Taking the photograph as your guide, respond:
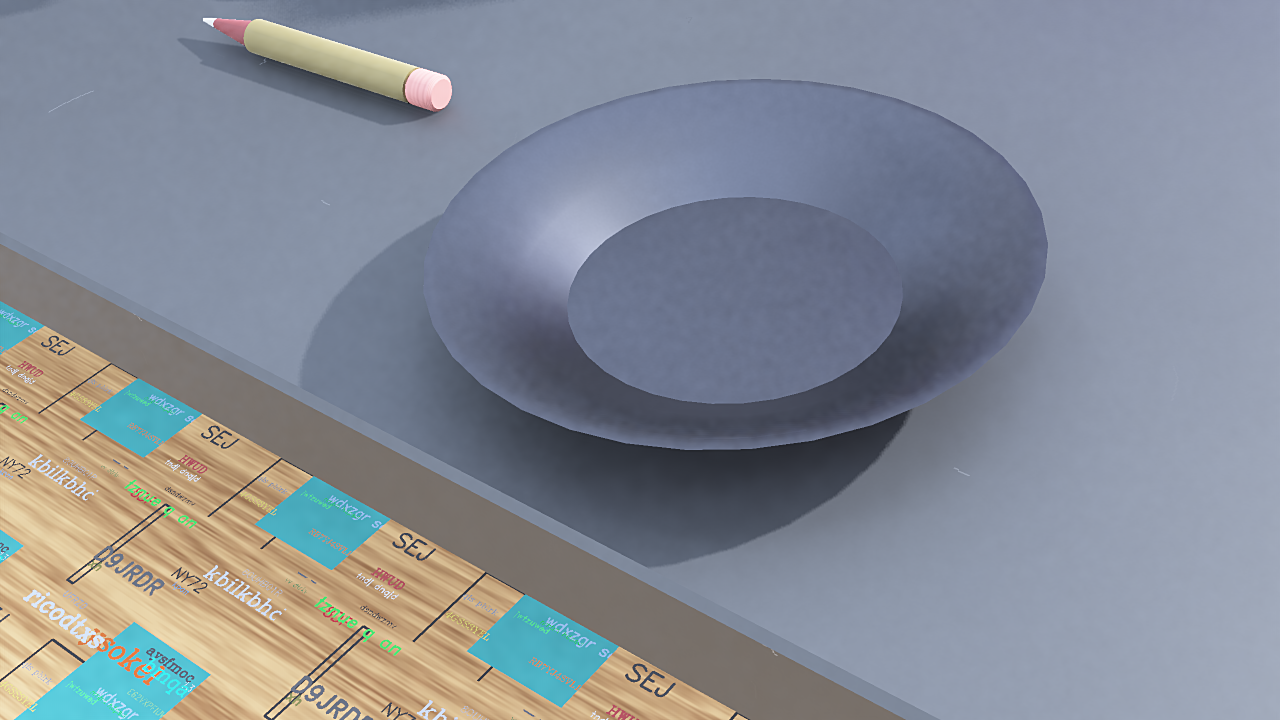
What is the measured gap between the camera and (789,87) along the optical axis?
1.322ft

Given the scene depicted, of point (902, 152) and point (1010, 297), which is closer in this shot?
point (1010, 297)

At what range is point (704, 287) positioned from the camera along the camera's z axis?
1.206 ft

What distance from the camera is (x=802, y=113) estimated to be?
40.0 centimetres

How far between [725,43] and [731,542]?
20.1 centimetres

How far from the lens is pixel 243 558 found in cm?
123.8

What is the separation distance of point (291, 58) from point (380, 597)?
77.8 centimetres

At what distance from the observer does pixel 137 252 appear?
407mm

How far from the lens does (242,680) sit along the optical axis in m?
1.14

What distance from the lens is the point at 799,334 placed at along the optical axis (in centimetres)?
35.1

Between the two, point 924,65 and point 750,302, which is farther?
point 924,65

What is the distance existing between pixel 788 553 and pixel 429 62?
22.8 cm

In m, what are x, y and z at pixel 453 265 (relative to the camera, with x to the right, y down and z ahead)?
(-0.043, -0.022, 0.360)

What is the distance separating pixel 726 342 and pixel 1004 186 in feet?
0.25

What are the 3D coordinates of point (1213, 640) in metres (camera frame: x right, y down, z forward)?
(0.103, 0.050, 0.281)

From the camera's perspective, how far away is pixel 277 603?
1.20 metres

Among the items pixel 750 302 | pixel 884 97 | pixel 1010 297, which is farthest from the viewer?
pixel 884 97
